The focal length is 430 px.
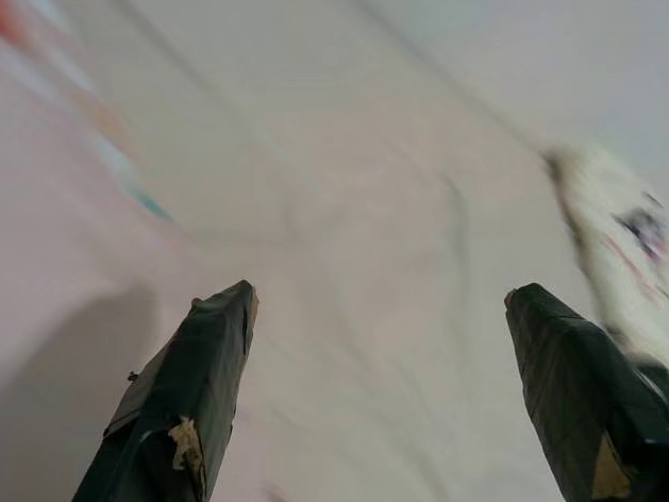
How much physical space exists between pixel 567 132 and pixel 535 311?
953mm

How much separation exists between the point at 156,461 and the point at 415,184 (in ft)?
1.559

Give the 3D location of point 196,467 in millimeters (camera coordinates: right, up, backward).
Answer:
(-22, -35, -70)

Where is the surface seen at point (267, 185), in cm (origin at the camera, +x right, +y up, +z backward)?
(-5.7, 5.5, -36.4)

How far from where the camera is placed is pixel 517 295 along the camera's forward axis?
105 millimetres

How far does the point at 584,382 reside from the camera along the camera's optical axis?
0.073 metres

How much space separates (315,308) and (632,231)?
2.616ft

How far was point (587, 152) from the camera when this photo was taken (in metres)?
0.883

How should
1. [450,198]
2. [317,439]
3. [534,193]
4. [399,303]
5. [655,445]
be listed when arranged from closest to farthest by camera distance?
[655,445]
[317,439]
[399,303]
[450,198]
[534,193]

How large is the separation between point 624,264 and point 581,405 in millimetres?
847

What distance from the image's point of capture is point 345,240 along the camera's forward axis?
38.5 centimetres

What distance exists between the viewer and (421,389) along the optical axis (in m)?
0.348

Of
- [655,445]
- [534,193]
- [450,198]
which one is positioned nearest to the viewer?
[655,445]

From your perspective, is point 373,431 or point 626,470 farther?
point 373,431

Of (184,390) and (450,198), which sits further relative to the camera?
(450,198)

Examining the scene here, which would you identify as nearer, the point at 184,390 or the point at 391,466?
the point at 184,390

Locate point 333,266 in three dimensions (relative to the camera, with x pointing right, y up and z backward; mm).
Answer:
(-1, -13, -362)

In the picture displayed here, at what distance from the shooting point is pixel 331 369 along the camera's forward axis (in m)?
0.310

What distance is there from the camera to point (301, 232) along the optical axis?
0.360 metres

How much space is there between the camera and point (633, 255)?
0.803 metres

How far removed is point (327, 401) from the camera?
0.294 m

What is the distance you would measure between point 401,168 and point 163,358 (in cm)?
46.5

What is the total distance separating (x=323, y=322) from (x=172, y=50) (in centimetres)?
26.9
